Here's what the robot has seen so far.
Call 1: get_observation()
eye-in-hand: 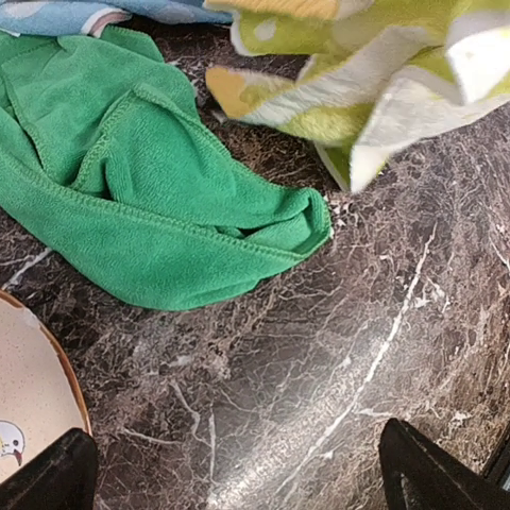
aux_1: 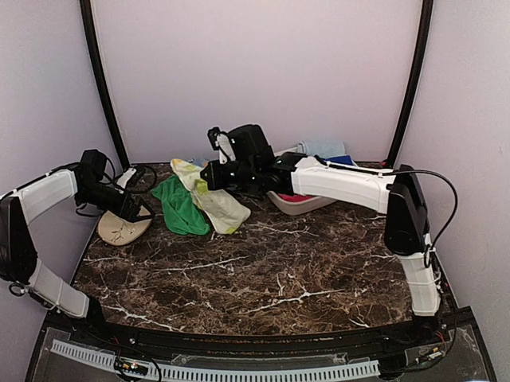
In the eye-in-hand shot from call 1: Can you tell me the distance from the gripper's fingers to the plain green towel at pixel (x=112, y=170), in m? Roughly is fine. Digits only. 0.16
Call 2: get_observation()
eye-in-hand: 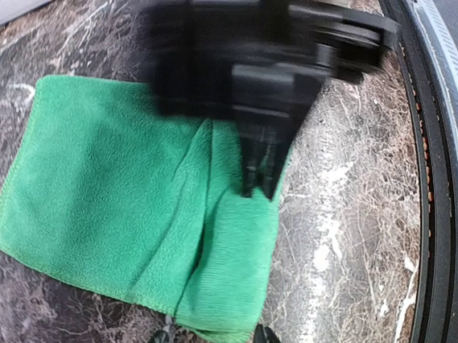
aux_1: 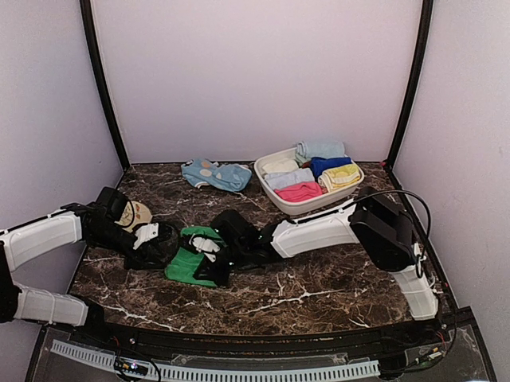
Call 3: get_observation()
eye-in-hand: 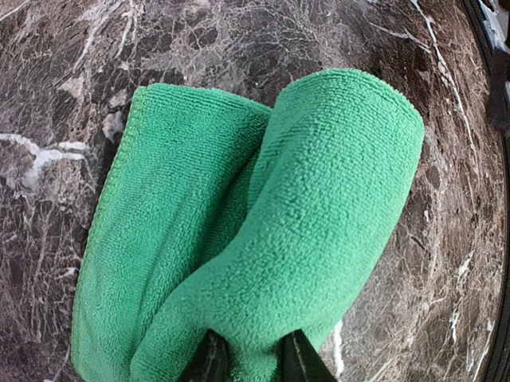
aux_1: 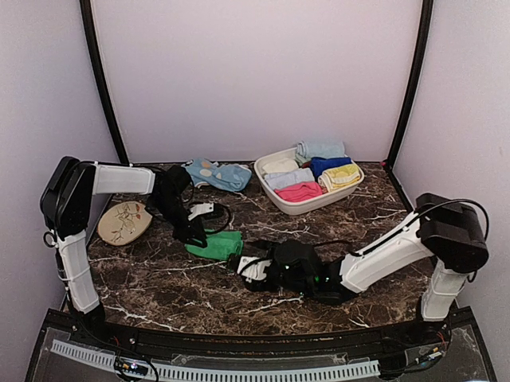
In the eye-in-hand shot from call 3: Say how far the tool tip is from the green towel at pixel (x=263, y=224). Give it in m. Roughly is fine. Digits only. 0.05
